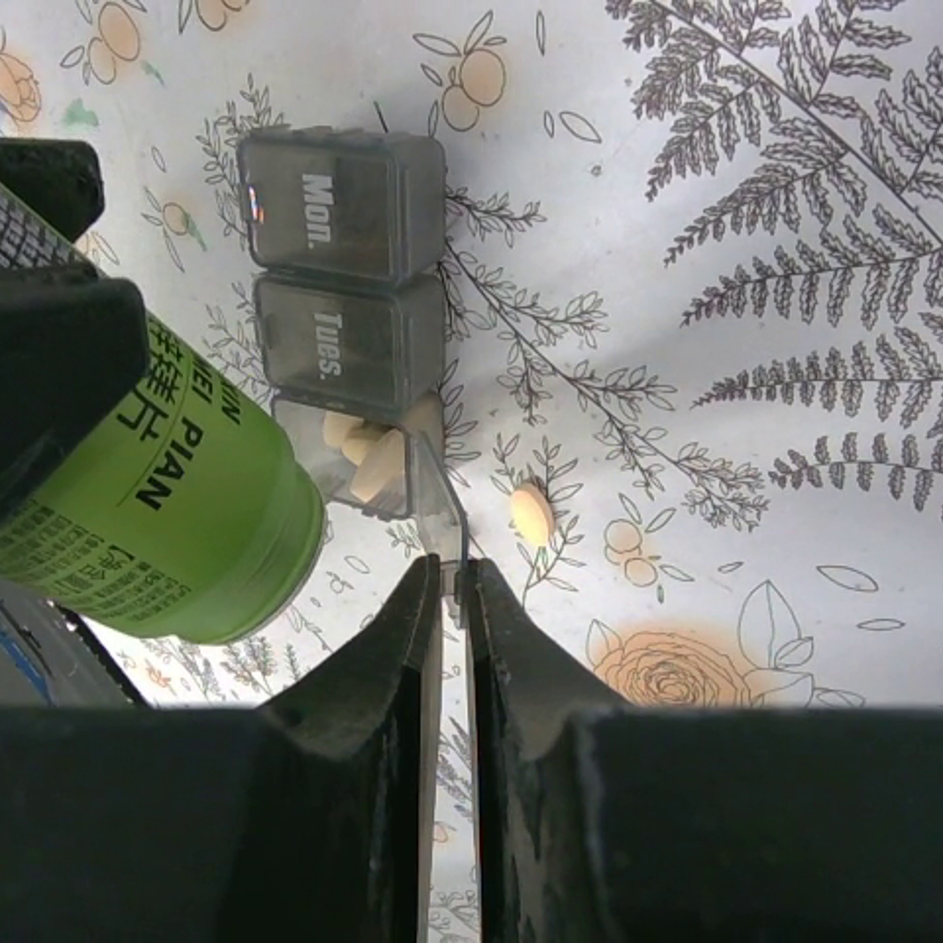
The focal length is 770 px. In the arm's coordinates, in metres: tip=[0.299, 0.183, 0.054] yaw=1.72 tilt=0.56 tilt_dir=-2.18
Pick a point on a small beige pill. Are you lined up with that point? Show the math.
Small beige pill: pixel (533, 511)
Where the gripper would land: (536, 471)
Offset right in the image ≈ 0.000 m
Offset up in the image ≈ -0.011 m
Image right, in the arm's axes = (cos(yaw), sin(yaw)) = (cos(1.72), sin(1.72)) = (-0.149, 0.989)
Image up, in the arm's axes = (-sin(yaw), cos(yaw)) = (-0.989, -0.149)
Move = offset right × image right + offset up × image up = 0.000 × (-0.149, 0.989) + (-0.011) × (-0.989, -0.149) = (0.011, 0.002) m
Goal = tip + move = (0.299, 0.183) + (0.011, 0.002) = (0.310, 0.185) m
Length of the move = √(0.011² + 0.002²) = 0.011 m
Lined up (within 0.02 m)? 0.011 < 0.02, so yes
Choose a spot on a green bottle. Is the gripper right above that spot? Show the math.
Green bottle: pixel (179, 525)
Where the gripper would land: (536, 471)
Offset right in the image ≈ -0.032 m
Offset up in the image ≈ 0.024 m (measured parallel to the ground, though from here the point appears below the landing spot)
Image right, in the arm's axes = (cos(yaw), sin(yaw)) = (cos(1.72), sin(1.72)) = (-0.149, 0.989)
Image up, in the arm's axes = (-sin(yaw), cos(yaw)) = (-0.989, -0.149)
Move = offset right × image right + offset up × image up = -0.032 × (-0.149, 0.989) + 0.024 × (-0.989, -0.149) = (-0.019, -0.035) m
Goal = tip + move = (0.299, 0.183) + (-0.019, -0.035) = (0.280, 0.148) m
Length of the move = √((-0.019)² + (-0.035)²) = 0.040 m
Lined up (within 0.02 m)? 0.040 ≥ 0.02, so no
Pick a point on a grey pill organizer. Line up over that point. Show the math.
Grey pill organizer: pixel (344, 205)
Where the gripper would land: (536, 471)
Offset right in the image ≈ -0.034 m
Offset up in the image ≈ 0.064 m
Image right, in the arm's axes = (cos(yaw), sin(yaw)) = (cos(1.72), sin(1.72)) = (-0.149, 0.989)
Image up, in the arm's axes = (-sin(yaw), cos(yaw)) = (-0.989, -0.149)
Move = offset right × image right + offset up × image up = -0.034 × (-0.149, 0.989) + 0.064 × (-0.989, -0.149) = (-0.058, -0.043) m
Goal = tip + move = (0.299, 0.183) + (-0.058, -0.043) = (0.241, 0.140) m
Length of the move = √((-0.058)² + (-0.043)²) = 0.072 m
Lined up to begin with (within 0.02 m)? 0.072 ≥ 0.02, so no
